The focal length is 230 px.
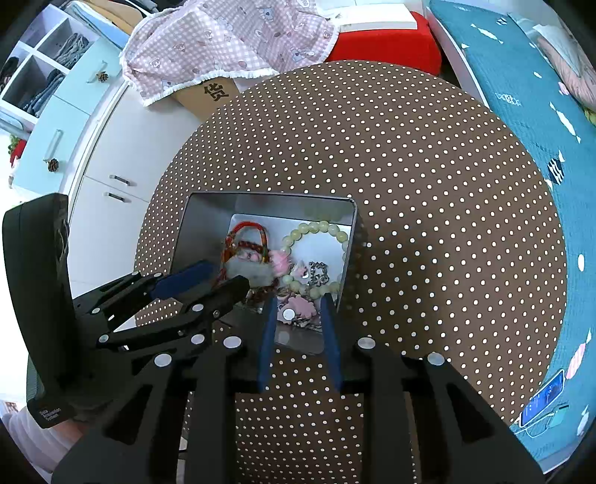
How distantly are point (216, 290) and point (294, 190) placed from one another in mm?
122

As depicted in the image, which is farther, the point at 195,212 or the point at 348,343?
the point at 195,212

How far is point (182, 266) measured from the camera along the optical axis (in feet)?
0.588

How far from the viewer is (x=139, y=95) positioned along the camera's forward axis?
2.072 feet

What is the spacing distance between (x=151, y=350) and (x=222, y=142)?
0.874 feet

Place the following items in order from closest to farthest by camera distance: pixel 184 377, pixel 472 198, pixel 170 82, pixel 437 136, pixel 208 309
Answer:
1. pixel 184 377
2. pixel 208 309
3. pixel 472 198
4. pixel 437 136
5. pixel 170 82

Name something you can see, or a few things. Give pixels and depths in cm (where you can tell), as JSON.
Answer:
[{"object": "silver chain", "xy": [317, 276]}, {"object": "pale green bead bracelet", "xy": [320, 227]}, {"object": "round brown polka-dot table", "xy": [428, 185], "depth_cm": 16.9}, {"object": "silver metal tin", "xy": [200, 219], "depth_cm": 19.2}, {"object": "red cord bracelet", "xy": [245, 227]}]

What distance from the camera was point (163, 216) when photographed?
0.289 m

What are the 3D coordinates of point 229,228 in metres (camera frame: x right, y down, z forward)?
(-0.070, -0.015, 0.230)

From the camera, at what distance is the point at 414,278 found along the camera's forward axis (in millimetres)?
160

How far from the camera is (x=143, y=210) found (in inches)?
30.54

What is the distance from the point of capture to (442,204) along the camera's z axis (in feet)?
0.529

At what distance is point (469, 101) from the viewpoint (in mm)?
160

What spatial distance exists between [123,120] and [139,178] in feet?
0.848

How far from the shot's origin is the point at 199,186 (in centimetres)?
27.0

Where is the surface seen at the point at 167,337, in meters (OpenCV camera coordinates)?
(-0.067, 0.048, 0.097)

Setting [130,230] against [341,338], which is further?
[130,230]

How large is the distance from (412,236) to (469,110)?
0.162m
